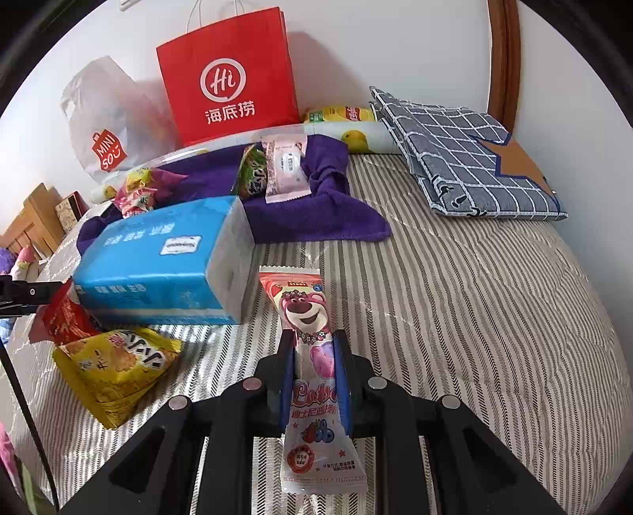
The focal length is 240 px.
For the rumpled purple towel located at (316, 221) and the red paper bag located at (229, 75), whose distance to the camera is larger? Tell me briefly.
The farther one is the red paper bag.

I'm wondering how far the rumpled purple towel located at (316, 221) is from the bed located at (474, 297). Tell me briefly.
Looks like 14.4 cm.

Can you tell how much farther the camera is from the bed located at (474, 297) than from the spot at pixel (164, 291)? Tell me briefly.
Looks like 3.2 cm.

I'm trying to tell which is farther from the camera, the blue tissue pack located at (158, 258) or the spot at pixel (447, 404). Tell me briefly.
My answer is the blue tissue pack located at (158, 258).

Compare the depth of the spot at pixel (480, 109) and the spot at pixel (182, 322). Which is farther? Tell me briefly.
The spot at pixel (480, 109), it's more distant.

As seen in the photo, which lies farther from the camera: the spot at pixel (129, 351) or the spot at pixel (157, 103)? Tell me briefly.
That's the spot at pixel (157, 103).

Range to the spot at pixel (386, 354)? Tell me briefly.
I'd estimate 13.8 cm.

